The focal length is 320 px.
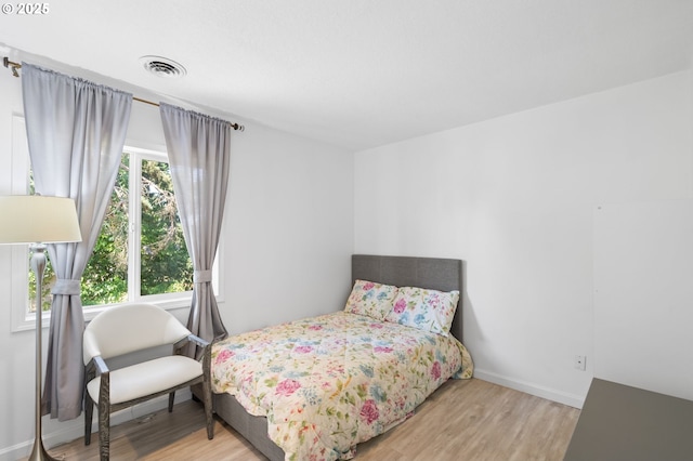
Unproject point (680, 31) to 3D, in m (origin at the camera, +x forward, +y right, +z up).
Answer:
(1.75, 1.82, 1.08)

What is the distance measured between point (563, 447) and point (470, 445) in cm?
59

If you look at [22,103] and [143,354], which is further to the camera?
[143,354]

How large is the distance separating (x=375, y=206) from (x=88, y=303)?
9.67 ft

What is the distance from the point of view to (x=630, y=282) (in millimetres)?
2219

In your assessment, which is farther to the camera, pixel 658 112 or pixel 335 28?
pixel 658 112

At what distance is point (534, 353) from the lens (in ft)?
9.20

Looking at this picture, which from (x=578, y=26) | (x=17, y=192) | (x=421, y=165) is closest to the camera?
(x=578, y=26)

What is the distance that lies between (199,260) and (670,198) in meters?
3.54

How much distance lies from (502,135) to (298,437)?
2939 mm

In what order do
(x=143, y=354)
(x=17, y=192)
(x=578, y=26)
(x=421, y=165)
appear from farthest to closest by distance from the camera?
(x=421, y=165) > (x=143, y=354) > (x=17, y=192) > (x=578, y=26)

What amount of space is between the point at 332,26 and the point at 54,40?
62.2 inches

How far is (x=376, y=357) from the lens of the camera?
2412 mm

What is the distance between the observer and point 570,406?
102 inches

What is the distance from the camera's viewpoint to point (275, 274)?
338 cm

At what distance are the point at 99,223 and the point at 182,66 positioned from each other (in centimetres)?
120

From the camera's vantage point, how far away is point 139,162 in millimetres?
2633

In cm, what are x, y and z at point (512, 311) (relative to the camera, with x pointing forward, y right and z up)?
(293, 151, -73)

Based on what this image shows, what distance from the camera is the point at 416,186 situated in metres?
3.66

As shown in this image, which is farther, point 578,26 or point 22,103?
point 22,103

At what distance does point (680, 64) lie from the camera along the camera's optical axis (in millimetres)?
2107

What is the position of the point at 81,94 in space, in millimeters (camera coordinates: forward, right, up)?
(2176, -1786, 917)

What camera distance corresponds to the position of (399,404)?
2.35 m
